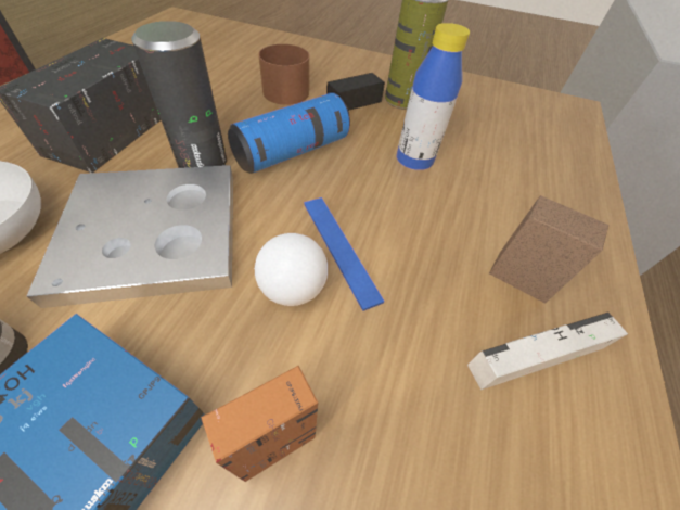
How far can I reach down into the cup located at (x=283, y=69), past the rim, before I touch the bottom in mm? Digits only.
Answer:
50
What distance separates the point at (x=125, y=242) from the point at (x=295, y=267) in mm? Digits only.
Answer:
164
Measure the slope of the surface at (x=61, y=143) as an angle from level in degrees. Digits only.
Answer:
90
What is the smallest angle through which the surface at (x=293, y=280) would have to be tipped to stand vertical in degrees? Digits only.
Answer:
38
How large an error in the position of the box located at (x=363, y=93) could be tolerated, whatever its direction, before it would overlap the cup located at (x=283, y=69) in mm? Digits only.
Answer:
28
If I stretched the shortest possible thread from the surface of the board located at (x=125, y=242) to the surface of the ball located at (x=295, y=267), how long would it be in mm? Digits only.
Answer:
24
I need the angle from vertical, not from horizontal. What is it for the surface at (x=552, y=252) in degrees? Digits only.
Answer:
0
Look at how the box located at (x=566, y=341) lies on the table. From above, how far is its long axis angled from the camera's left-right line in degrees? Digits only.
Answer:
18
